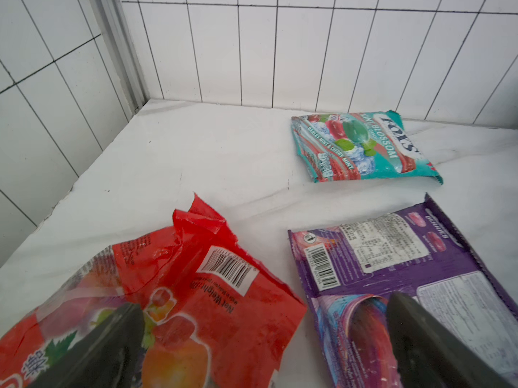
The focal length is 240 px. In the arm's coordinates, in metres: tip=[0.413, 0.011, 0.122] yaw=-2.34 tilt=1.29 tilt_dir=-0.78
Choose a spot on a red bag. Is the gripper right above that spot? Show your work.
Red bag: at (222, 314)
Going straight down, the gripper lands at: (250, 350)
Error right in the image ~ -0.016 m
Error up in the image ~ 0.018 m
Image right, in the arm's axes = (cos(yaw), sin(yaw)) = (cos(-2.34), sin(-2.34)) = (-0.696, -0.718)
Image up, in the arm's axes = (-sin(yaw), cos(yaw)) = (0.718, -0.696)
Move = error right * image right + error up * image up = -0.016 * (-0.696, -0.718) + 0.018 * (0.718, -0.696) = (0.024, -0.001) m
New position = tip + move = (0.413, 0.011) + (0.024, -0.001) = (0.437, 0.010) m
Length of the move = sqrt(0.024**2 + (-0.001)**2) = 0.024 m
Lined up (within 0.02 m)? 0.024 >= 0.02, so no
